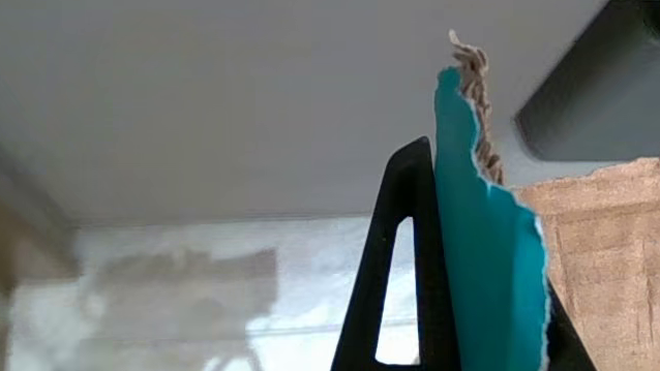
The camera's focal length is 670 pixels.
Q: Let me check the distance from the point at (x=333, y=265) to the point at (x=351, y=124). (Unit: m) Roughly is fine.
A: approx. 0.27 m
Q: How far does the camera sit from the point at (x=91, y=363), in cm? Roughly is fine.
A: approx. 71 cm
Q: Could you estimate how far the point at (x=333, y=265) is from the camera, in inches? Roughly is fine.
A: approx. 30 in
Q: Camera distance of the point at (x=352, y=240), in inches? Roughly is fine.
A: approx. 30 in
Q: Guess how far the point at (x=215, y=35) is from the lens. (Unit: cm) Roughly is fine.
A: approx. 39 cm
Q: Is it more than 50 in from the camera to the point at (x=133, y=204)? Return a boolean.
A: false
